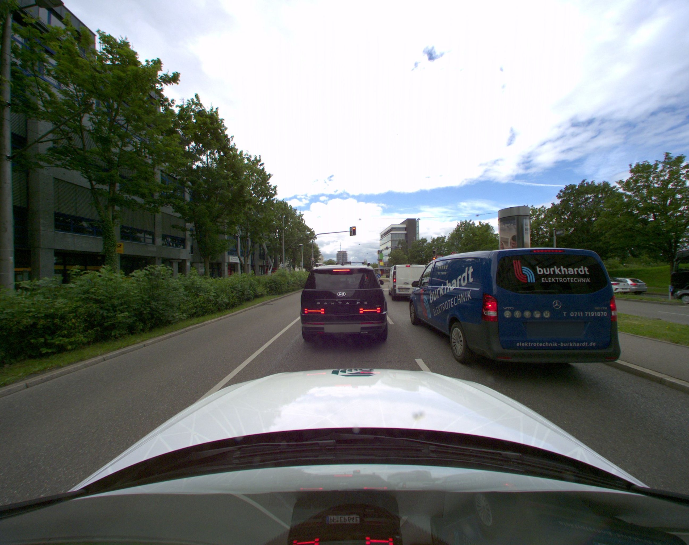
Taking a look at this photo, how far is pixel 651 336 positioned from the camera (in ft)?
17.6

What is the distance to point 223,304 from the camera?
34.3ft

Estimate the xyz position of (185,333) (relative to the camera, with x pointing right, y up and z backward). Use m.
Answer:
(-4.73, -1.77, -7.43)

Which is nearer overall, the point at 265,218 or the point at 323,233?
the point at 265,218

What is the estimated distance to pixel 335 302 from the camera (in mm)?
4981

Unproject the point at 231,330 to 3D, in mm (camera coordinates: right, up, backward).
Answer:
(-3363, -1688, -7362)

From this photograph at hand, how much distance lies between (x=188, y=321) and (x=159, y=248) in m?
16.2

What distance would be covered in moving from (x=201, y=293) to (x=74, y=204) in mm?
11880

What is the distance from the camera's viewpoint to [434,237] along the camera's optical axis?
58.9 metres

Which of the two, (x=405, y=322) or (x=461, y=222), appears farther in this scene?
(x=461, y=222)

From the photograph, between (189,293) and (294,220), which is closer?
(189,293)

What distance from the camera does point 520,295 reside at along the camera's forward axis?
11.2 ft

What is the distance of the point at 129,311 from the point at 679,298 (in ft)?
94.8

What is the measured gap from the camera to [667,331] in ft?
19.1

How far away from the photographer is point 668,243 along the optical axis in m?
22.5

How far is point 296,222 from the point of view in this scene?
45.1 meters

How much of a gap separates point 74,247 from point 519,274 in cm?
2073

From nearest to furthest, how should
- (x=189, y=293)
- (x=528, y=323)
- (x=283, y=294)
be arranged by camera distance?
1. (x=528, y=323)
2. (x=189, y=293)
3. (x=283, y=294)

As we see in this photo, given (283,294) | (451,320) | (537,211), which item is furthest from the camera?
(537,211)

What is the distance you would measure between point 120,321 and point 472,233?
48700 mm

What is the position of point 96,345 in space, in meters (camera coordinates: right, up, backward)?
(-5.50, -1.60, -5.60)

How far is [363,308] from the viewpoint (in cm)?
510

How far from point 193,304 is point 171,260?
65.0ft
